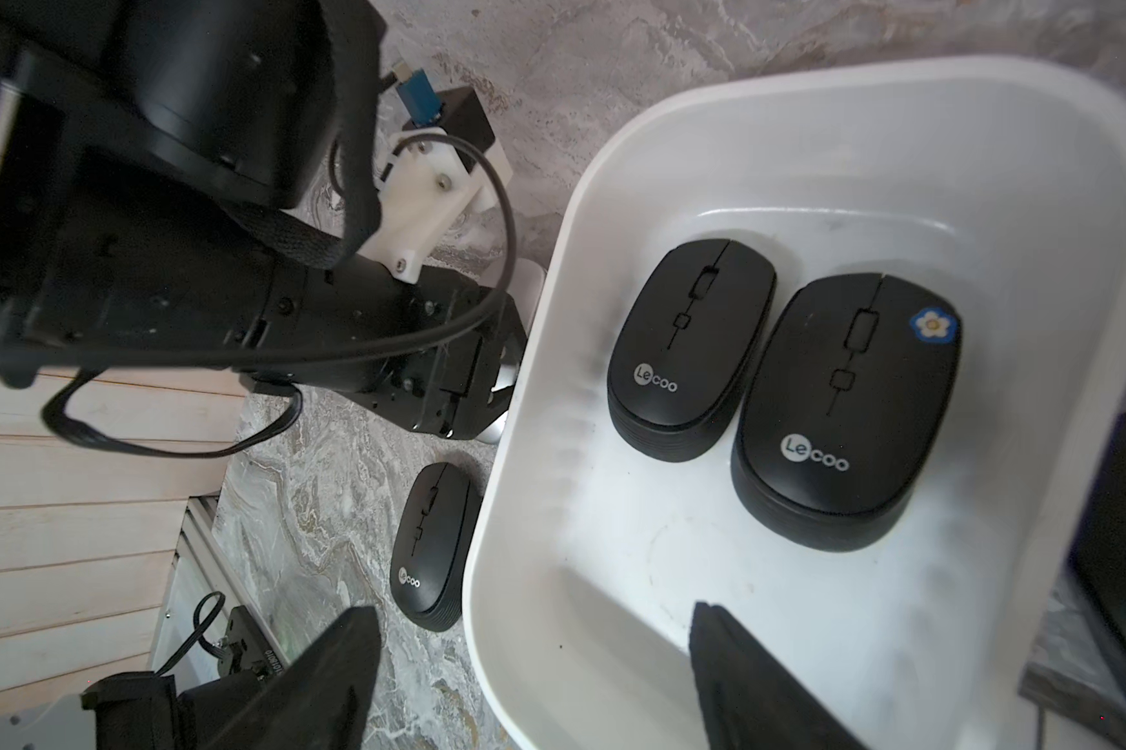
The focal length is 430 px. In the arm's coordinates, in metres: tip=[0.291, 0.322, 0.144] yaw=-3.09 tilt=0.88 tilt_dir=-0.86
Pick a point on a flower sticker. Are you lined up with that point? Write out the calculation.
Flower sticker: pixel (934, 325)
Going straight down, the gripper lands at: (709, 549)
Gap right in the image ≈ 0.085 m
Gap up in the image ≈ 0.078 m
Image right, in the arm's axes = (cos(yaw), sin(yaw)) = (cos(-3.09), sin(-3.09)) = (-0.999, -0.052)
Image up, in the arm's axes = (-sin(yaw), cos(yaw)) = (0.052, -0.999)
Move = gap right × image right + gap up × image up = 0.085 × (-0.999, -0.052) + 0.078 × (0.052, -0.999) = (-0.081, -0.082) m
New position = tip + move = (0.291, 0.322) + (-0.081, -0.082) = (0.210, 0.240) m
Length of the move = √((-0.081)² + (-0.082)²) = 0.115 m
Lined up (within 0.02 m)? 0.115 ≥ 0.02, so no
